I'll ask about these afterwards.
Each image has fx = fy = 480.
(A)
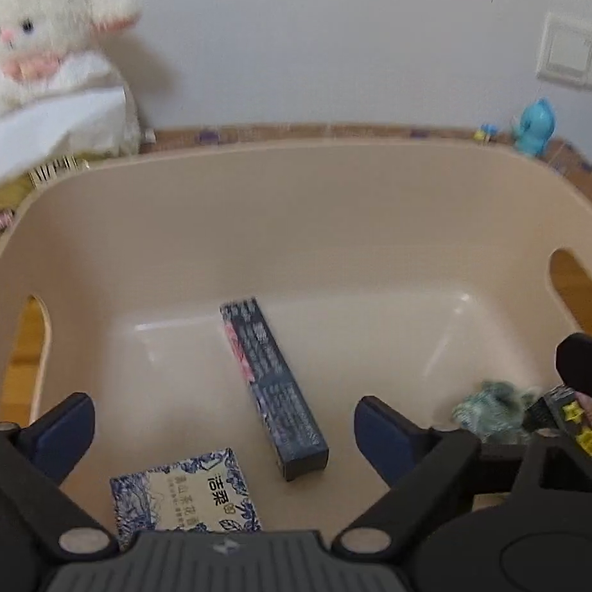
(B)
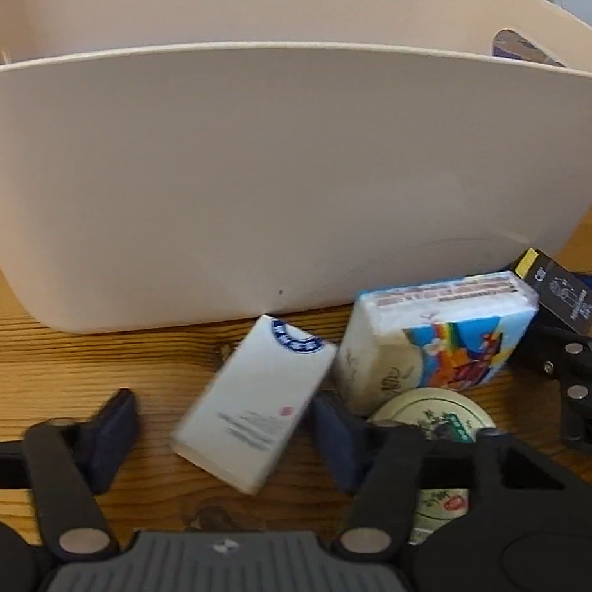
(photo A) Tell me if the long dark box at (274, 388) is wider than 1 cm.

yep

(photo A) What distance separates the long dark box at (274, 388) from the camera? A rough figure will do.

25 cm

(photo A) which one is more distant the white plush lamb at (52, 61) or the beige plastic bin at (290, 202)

the white plush lamb

